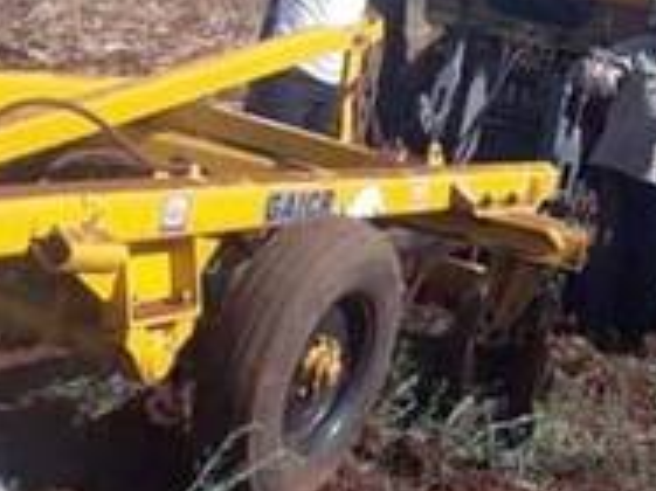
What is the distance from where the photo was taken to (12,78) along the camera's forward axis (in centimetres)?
481

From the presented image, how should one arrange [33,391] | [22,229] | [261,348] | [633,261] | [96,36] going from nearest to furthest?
1. [22,229]
2. [261,348]
3. [33,391]
4. [633,261]
5. [96,36]

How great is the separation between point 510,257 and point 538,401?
0.44 m

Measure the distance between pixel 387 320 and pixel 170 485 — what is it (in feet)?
2.11

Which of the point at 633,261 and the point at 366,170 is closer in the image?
the point at 366,170

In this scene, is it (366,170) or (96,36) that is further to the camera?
(96,36)

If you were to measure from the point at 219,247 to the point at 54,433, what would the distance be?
2.38 feet

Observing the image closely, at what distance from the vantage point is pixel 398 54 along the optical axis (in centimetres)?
760

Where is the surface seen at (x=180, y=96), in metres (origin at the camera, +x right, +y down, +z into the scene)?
(-0.39, -0.40, 4.78)

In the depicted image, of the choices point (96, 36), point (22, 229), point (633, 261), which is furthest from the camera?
point (96, 36)

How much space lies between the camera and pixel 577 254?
4.95 m

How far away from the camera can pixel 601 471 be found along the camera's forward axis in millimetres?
5189

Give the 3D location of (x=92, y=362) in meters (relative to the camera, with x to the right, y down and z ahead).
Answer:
(-0.52, 0.26, 4.07)

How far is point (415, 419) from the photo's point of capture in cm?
520

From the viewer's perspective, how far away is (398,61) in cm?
759

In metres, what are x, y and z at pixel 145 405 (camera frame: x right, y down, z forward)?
(-0.46, 0.40, 4.65)

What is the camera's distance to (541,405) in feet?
17.4

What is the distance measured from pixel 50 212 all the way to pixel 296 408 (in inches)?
47.8

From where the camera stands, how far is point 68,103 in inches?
161

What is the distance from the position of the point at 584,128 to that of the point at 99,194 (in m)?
3.74

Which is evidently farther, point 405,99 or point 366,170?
point 405,99

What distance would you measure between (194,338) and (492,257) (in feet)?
4.73

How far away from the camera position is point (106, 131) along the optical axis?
13.3ft
